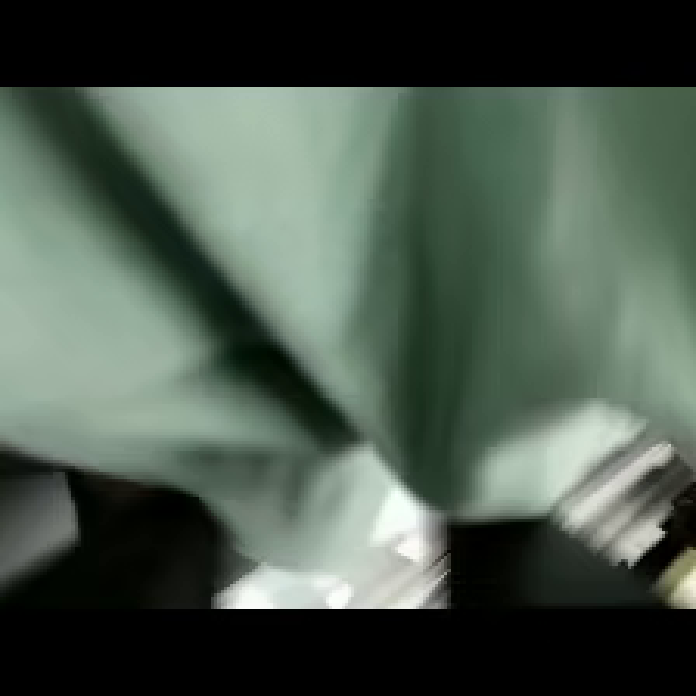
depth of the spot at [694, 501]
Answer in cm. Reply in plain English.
From where the picture was taken, the spot at [694, 501] is about 51.8 cm away.

